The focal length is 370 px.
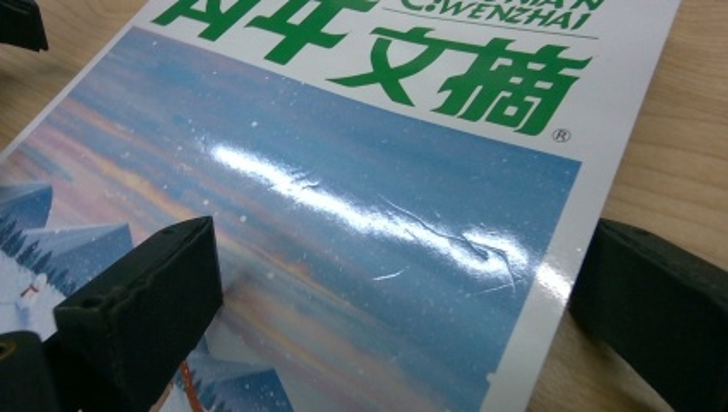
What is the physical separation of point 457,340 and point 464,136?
0.168 feet

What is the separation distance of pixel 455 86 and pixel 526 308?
0.206ft

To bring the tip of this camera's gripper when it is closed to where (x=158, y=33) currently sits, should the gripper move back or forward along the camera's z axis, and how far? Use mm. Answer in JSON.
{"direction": "forward", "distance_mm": 34}

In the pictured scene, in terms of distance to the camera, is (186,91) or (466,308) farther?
(186,91)

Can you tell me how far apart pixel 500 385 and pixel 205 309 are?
0.204 feet

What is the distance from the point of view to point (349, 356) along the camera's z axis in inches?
3.24

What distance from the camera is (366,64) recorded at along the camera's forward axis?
0.118 m

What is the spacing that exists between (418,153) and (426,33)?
1.75 inches

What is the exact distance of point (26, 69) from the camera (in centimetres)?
18.3

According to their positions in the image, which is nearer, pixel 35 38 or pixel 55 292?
pixel 55 292

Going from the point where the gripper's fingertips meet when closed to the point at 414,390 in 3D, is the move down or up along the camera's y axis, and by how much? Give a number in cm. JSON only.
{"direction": "down", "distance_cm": 3.0}

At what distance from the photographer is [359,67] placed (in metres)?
0.118

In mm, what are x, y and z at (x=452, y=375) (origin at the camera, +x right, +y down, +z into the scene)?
(18, 34, 76)

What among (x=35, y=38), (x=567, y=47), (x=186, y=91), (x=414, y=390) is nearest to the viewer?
(x=414, y=390)

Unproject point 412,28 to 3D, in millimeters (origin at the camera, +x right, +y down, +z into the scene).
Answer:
(16, -58, 120)

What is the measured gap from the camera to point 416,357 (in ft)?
0.259

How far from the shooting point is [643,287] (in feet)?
0.218

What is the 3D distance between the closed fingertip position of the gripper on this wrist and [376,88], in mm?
44

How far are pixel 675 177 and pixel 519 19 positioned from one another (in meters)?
0.063

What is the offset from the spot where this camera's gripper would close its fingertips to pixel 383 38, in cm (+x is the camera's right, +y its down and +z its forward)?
(-0.2, -6.3, 0.8)

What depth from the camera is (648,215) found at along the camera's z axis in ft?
0.328

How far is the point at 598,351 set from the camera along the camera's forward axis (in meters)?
0.089

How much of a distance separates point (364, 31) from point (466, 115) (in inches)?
1.94

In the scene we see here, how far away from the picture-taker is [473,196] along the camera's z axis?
0.091m

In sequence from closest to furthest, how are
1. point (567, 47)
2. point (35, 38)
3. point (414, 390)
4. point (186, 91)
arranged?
point (414, 390), point (567, 47), point (186, 91), point (35, 38)

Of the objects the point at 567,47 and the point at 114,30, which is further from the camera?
the point at 114,30

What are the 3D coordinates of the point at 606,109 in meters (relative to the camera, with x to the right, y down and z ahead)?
(0.060, -0.024, 0.091)
